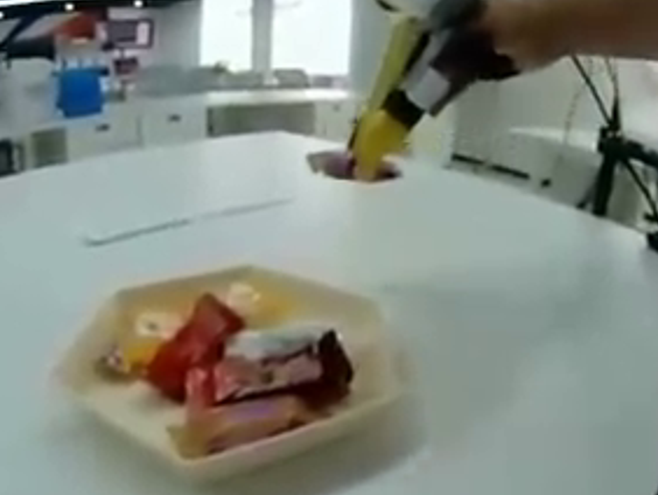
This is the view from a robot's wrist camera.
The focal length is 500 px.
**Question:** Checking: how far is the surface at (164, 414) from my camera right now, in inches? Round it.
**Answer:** 10in

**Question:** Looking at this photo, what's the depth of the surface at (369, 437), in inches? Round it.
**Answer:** 10in

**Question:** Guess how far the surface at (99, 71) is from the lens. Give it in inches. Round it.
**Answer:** 90in

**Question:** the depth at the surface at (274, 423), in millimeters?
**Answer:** 241mm

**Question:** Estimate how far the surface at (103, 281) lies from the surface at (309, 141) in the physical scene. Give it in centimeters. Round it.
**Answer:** 89cm

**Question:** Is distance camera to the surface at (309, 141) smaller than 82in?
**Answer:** Yes

